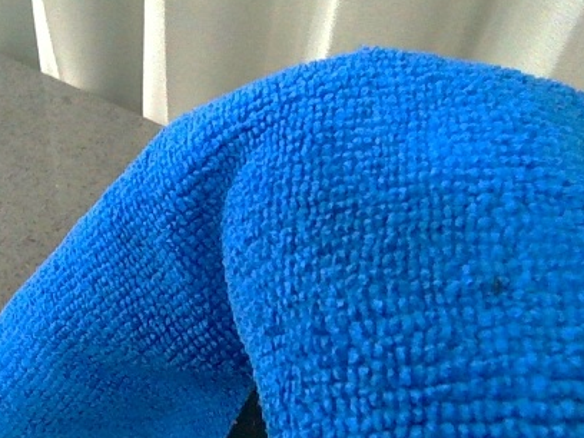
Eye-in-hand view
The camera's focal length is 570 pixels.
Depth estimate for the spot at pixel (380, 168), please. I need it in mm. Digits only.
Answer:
69
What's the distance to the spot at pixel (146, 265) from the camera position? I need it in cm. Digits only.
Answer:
8.4
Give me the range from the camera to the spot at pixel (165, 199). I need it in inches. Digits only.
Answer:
3.1
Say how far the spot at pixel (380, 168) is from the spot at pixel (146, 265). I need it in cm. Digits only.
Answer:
3.8
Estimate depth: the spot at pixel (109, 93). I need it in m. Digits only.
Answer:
0.660
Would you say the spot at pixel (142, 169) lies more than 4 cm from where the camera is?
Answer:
yes
